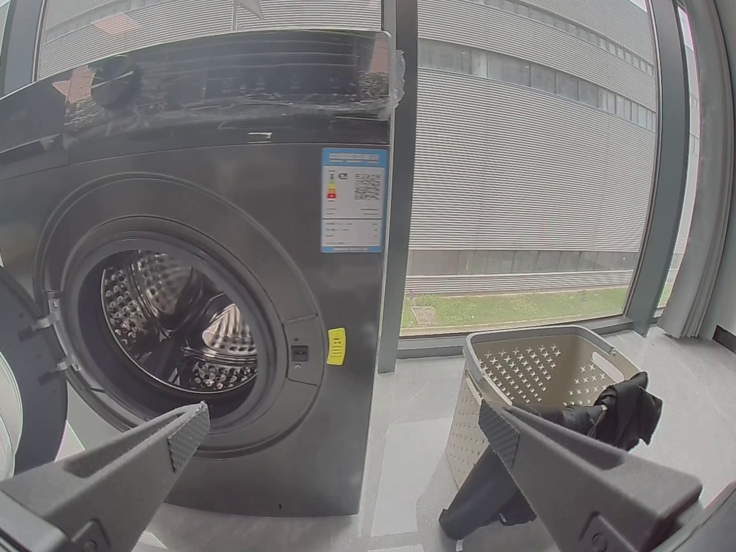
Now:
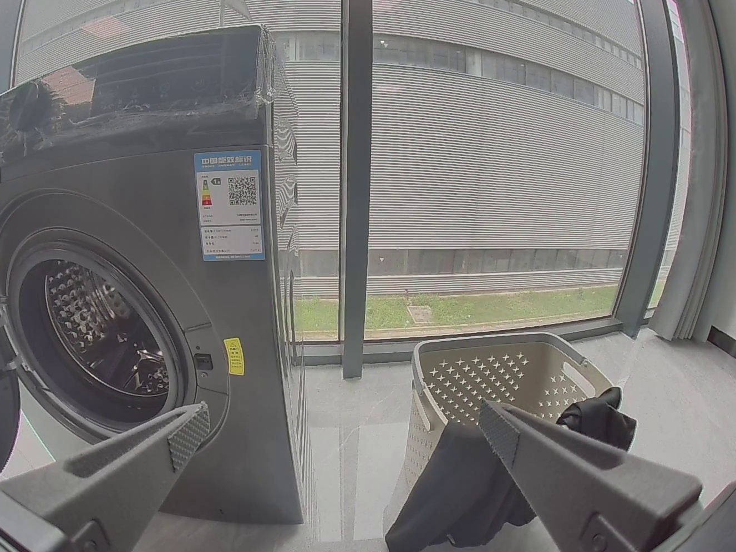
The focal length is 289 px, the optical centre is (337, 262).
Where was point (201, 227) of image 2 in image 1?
[323, 219]
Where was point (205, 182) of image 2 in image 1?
[332, 176]
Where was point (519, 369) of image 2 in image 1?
[553, 360]
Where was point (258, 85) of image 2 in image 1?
[390, 88]
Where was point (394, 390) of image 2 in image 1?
[428, 384]
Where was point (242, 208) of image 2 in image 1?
[365, 203]
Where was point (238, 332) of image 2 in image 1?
[344, 322]
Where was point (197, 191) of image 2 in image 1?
[322, 184]
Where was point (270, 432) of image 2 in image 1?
[353, 421]
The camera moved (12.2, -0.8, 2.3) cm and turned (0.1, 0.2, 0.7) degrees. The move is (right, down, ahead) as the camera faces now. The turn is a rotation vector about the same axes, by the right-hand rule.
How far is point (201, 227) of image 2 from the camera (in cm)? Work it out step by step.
Same point in image 1: (323, 219)
Lens distortion: too large to triangulate
Estimated depth ≈ 27.9 cm
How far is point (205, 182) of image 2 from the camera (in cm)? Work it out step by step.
Same point in image 1: (332, 176)
Lens distortion: too large to triangulate
Estimated depth ≈ 26.5 cm
